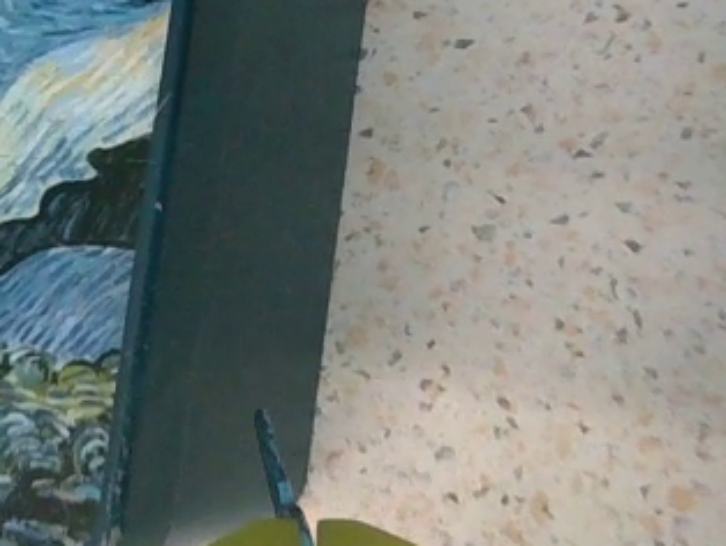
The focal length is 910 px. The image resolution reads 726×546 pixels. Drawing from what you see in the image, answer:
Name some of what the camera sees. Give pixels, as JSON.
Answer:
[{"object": "key", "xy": [273, 470]}]

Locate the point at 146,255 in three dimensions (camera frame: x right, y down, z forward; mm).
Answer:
(-28, -2, 117)

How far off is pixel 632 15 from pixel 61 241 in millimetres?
116

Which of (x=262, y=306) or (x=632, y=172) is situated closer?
(x=262, y=306)

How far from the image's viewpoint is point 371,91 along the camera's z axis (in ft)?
0.62

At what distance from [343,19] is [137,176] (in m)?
0.07

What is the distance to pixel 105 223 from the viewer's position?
119 mm

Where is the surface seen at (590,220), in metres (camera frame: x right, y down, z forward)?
(0.042, -0.010, 0.173)

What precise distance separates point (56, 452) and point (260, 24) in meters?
0.07

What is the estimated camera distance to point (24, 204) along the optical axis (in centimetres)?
12.3

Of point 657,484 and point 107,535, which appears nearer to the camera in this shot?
point 107,535

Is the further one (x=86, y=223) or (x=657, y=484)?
(x=657, y=484)

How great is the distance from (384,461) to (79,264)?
0.08 m

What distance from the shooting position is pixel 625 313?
0.556ft

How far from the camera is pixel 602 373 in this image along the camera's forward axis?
0.555 ft

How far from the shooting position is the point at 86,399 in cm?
11.6

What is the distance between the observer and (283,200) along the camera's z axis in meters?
0.15

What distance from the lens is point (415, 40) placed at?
0.19 metres
